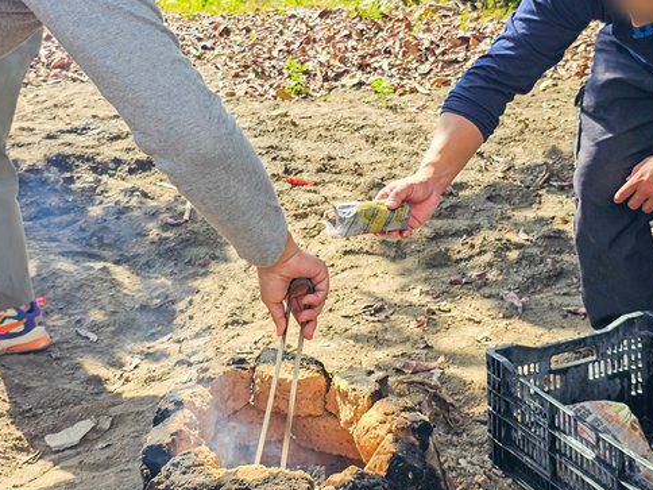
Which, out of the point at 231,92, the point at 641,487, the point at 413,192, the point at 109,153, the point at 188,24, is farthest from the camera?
the point at 188,24

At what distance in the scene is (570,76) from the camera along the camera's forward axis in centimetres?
700

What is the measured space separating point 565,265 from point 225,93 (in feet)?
14.1

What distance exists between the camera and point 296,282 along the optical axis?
224cm

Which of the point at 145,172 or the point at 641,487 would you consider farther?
the point at 145,172

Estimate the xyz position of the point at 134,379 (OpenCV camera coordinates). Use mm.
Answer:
(-761, 530, 3727)

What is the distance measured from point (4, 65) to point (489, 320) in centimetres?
218

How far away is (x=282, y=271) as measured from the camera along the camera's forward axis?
2117 mm

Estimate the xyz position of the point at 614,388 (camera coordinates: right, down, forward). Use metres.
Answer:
(0.95, 0.47, 3.00)

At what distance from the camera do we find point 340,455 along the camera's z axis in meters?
2.91

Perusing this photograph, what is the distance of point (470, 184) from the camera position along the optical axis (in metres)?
5.33

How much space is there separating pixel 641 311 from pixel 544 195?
208 centimetres

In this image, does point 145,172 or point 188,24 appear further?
point 188,24

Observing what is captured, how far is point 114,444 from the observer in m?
3.26

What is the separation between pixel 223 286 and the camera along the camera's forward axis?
4406mm

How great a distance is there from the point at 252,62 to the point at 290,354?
241 inches

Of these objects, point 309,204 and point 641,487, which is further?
point 309,204

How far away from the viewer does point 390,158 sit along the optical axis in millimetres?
5824

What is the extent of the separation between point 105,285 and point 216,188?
2.87 m

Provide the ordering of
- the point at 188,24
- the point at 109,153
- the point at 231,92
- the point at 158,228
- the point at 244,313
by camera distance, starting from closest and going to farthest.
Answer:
the point at 244,313
the point at 158,228
the point at 109,153
the point at 231,92
the point at 188,24

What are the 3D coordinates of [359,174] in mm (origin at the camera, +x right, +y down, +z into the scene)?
(206, -436, 5605)

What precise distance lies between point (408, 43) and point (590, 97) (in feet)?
17.5

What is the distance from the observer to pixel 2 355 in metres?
3.89
